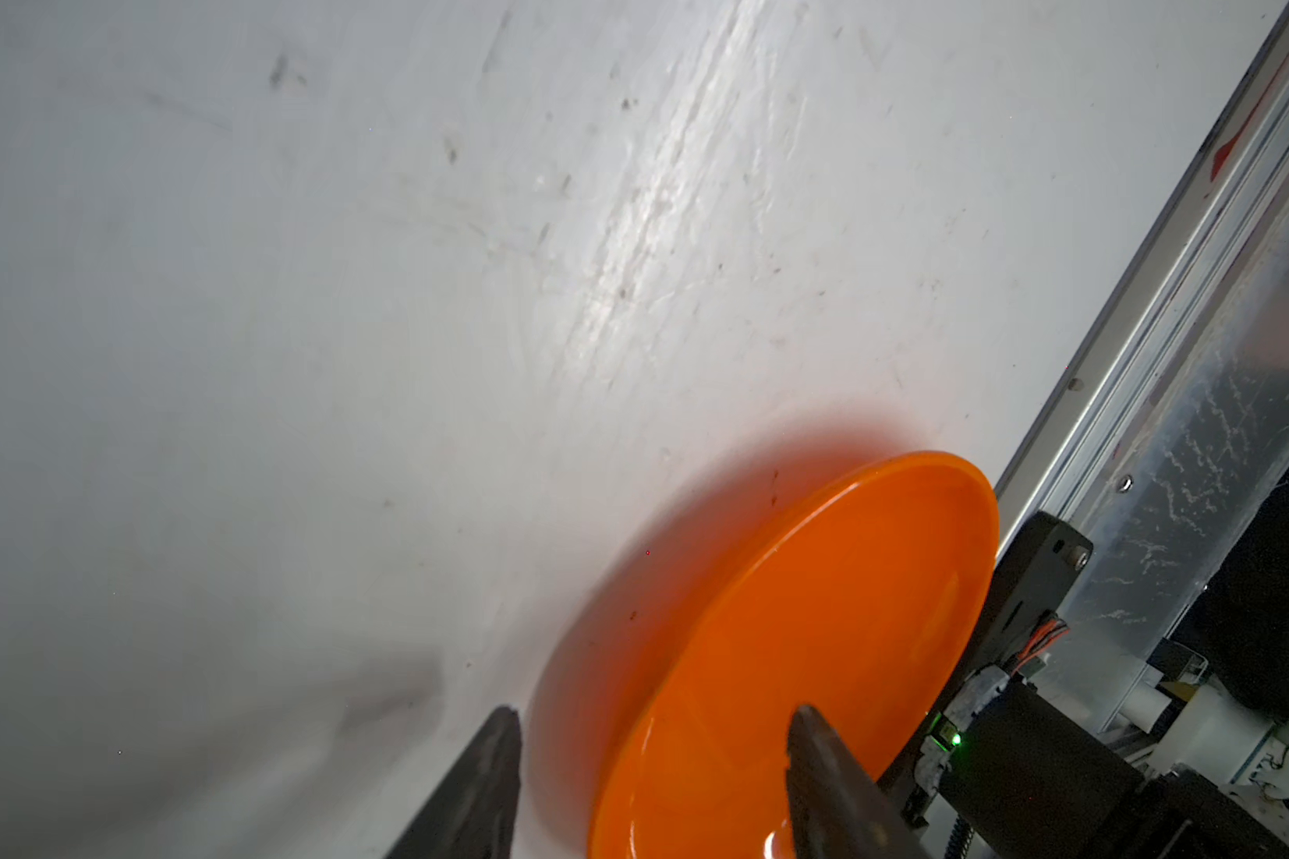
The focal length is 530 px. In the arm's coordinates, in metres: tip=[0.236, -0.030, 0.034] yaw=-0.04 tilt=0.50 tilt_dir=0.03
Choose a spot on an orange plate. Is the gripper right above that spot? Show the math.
Orange plate: at (799, 636)
Where the gripper would land: (588, 627)
Error right in the picture ≈ 0.064 m
Error up in the picture ≈ -0.031 m
Picture right, in the arm's axes = (cos(yaw), sin(yaw)) = (cos(-0.04), sin(-0.04)) = (0.999, -0.040)
Picture up, in the arm's axes = (-sin(yaw), cos(yaw)) = (0.040, 0.999)
Move = error right × picture right + error up × picture up = 0.064 × (0.999, -0.040) + (-0.031) × (0.040, 0.999) = (0.063, -0.034) m
Target = tip + move = (0.236, -0.030) + (0.063, -0.034) = (0.299, -0.064) m
Distance to move = √(0.063² + (-0.034)²) = 0.072 m
Lined up (within 0.02 m)? 0.072 ≥ 0.02, so no
